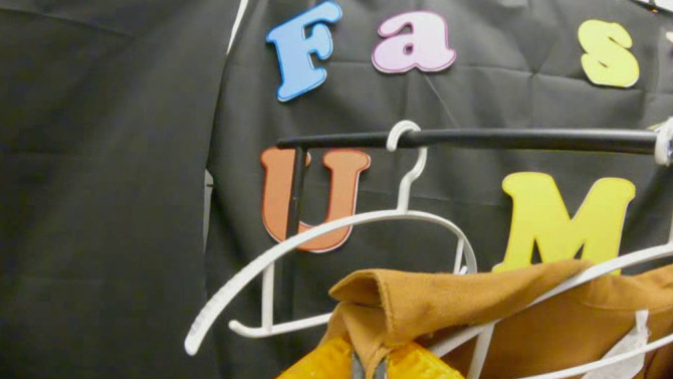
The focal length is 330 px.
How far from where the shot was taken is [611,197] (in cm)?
50.0

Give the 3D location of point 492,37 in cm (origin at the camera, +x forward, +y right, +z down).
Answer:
(65.1, 37.1, -42.9)

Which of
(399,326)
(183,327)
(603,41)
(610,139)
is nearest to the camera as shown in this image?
(399,326)

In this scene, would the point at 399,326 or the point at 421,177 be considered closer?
the point at 399,326

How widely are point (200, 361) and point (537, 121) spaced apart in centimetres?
116.9

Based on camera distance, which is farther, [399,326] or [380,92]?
[380,92]

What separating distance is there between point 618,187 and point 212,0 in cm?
120.9

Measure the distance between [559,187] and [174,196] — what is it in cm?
91.9

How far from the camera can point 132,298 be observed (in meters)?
0.662

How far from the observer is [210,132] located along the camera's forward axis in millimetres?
849

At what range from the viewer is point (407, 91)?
28.87 inches

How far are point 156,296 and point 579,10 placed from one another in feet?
4.596

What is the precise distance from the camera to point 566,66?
57.0 centimetres

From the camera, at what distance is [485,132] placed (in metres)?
0.214

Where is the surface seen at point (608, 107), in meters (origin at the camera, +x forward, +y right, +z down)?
(0.522, 0.609, -0.218)

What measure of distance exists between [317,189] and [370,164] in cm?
14.8

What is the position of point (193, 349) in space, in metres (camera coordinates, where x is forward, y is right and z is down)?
(0.149, -0.084, 0.100)

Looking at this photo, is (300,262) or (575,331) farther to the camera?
(300,262)

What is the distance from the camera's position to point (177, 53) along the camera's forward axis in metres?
0.730

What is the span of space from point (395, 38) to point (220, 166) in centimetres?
61.5

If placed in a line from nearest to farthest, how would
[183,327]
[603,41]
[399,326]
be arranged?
[399,326], [603,41], [183,327]

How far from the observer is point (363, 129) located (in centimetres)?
77.1

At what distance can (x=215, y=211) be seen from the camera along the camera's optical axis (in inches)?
35.63
